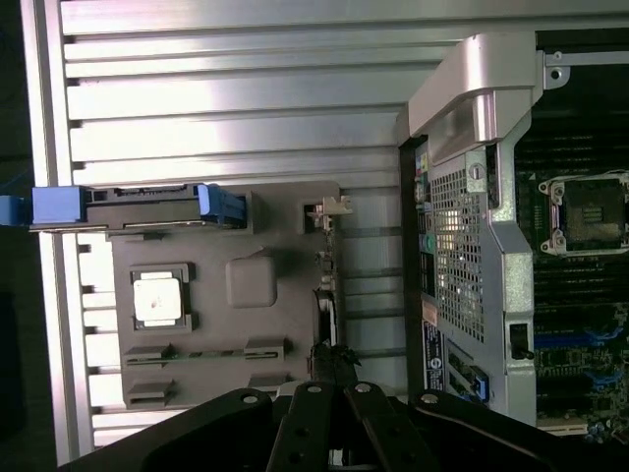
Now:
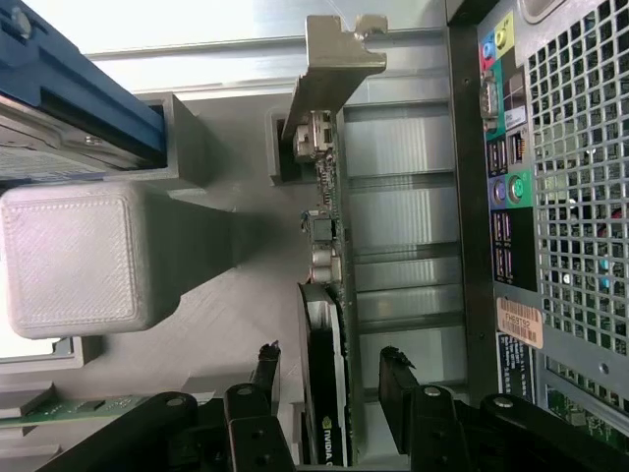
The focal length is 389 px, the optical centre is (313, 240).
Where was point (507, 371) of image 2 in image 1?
[428, 342]
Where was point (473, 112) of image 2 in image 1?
[411, 197]
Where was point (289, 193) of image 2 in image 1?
[307, 238]
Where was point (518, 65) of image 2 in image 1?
[428, 181]
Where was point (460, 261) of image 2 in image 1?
[403, 279]
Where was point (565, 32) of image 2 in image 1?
[441, 178]
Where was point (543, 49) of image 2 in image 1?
[437, 179]
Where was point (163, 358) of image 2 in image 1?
[233, 330]
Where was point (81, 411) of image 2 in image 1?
[191, 357]
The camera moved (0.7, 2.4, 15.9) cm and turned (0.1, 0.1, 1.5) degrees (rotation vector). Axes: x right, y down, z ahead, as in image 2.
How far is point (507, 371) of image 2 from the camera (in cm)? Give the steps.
Same point in image 1: (428, 342)
Lens distortion: small
Corrected for the turn = (428, 342) rotated by (-0.1, -0.1, -1.5) degrees = (430, 340)
Disparity in x = 430 - 507 = -77 px
Pixels from centre = 430 - 313 = 117 px
Depth = (focal length * move right - pixels from centre * move ahead) / disparity = (389 * 0.7 - 117 * 15.9) / (-77) = (272.3 - 1860.3) / (-77) = -1588 / (-77) = 20.6 cm
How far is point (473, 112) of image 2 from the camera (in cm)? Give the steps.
Same point in image 1: (411, 197)
Lens distortion: small
Corrected for the turn = (411, 197) rotated by (-0.1, -0.1, -1.5) degrees = (409, 195)
Disparity in y = 195 - 112 = 83 px
Pixels from centre = 195 - 240 = -45 px
Depth = (focal length * move down - pixels from centre * move ahead) / disparity = (389 * 2.4 - (-45) * 15.9) / 83 = (933.6 - (-715.5)) / 83 = 1649.1 / 83 = 19.9 cm
